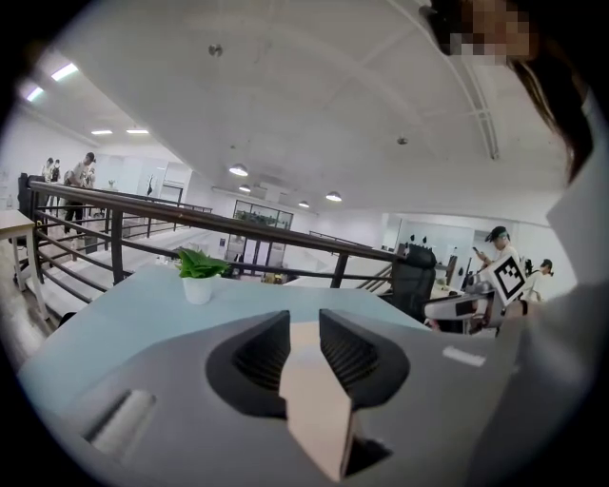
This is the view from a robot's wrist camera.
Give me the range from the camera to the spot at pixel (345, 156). Somewhere near 3.67 m.
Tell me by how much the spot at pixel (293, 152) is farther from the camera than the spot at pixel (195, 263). Roughly 3.59 m farther from the camera.
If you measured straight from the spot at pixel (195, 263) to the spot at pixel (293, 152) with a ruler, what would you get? approx 4.52 m
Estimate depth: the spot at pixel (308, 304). It's 0.55 m away.
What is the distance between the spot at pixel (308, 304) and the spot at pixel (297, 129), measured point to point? Around 3.91 m, point to point.
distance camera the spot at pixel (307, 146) 3.55 m from the camera.
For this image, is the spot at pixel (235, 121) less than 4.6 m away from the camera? Yes.
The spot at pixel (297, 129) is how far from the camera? It's 3.02 m away.
